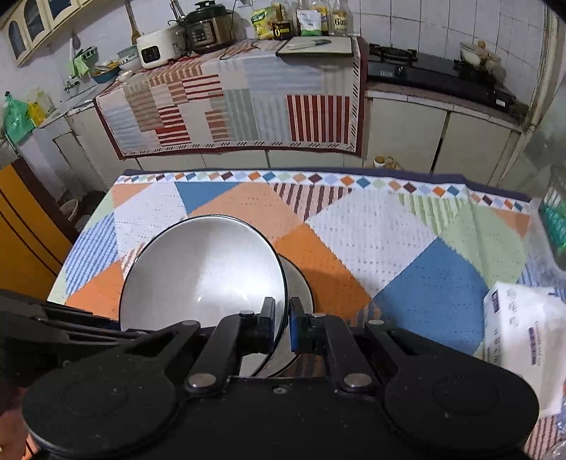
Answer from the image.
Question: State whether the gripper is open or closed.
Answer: Closed on a white bowl

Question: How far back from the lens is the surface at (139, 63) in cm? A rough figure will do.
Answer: about 105cm

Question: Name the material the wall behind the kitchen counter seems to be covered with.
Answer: White ceramic tiles

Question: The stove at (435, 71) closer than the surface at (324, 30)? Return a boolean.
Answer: true

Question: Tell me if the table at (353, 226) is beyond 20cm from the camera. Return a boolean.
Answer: true

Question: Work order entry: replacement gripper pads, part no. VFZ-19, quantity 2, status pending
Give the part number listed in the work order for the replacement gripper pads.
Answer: VFZ-19

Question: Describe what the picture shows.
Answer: A black gripper holds a white, dark-rimmed bowl over a table with a colorful patchwork-patterned cloth, with a kitchen counter and a stove in the background.

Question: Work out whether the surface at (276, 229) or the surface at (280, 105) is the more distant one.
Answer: the surface at (280, 105)

